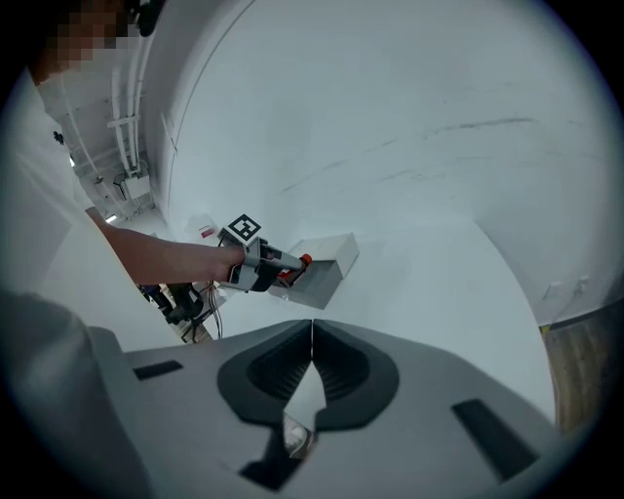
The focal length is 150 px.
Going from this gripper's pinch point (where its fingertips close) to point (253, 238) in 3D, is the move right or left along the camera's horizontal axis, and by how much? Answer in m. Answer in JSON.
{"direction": "left", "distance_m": 0.109}

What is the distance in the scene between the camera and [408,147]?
0.34 metres

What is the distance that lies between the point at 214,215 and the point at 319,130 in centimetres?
121.8

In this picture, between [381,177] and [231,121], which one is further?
[231,121]

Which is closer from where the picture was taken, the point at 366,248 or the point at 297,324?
the point at 297,324

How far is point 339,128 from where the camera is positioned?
0.41m

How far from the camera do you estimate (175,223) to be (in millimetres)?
2541

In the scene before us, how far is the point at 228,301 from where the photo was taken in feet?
1.80

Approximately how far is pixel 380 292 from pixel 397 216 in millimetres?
304

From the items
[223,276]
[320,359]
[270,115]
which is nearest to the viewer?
[320,359]

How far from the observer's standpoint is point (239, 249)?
270 millimetres

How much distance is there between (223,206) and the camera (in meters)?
1.03

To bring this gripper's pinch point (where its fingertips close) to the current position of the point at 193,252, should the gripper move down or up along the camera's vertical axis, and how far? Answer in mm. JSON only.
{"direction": "up", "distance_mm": 43}

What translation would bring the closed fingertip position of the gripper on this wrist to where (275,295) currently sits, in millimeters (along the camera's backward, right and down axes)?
(-346, -109, 102)

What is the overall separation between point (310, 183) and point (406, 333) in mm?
577

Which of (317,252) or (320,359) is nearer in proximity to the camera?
(320,359)

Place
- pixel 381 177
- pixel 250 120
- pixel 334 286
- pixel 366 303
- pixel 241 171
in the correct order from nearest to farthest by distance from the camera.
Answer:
1. pixel 366 303
2. pixel 334 286
3. pixel 381 177
4. pixel 250 120
5. pixel 241 171

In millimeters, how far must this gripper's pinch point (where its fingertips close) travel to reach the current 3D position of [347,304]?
230

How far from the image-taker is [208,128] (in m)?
0.70

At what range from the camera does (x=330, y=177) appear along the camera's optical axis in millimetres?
522

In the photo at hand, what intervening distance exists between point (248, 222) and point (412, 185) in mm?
481

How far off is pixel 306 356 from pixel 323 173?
1.858 ft

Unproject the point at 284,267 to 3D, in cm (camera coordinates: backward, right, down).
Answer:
(-32.3, -6.1, 4.5)

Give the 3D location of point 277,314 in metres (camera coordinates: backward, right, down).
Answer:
(-0.375, -0.093, 0.182)

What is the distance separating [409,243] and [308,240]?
0.36 metres

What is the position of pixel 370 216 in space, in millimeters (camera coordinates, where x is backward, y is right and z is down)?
(-516, 219, -114)

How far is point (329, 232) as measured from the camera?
0.65 m
